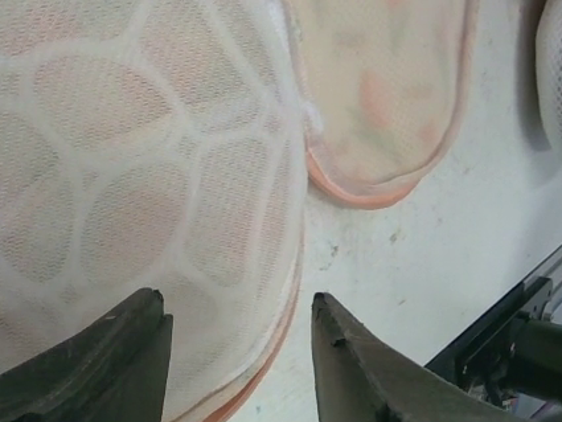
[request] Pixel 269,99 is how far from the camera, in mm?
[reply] 189 mm.
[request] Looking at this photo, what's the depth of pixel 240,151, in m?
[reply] 0.19 m.
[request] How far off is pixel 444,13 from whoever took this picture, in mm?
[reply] 312 mm.
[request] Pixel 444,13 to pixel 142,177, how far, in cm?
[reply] 21 cm.
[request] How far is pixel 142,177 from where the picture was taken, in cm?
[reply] 17 cm.
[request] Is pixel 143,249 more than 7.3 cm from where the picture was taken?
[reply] Yes.
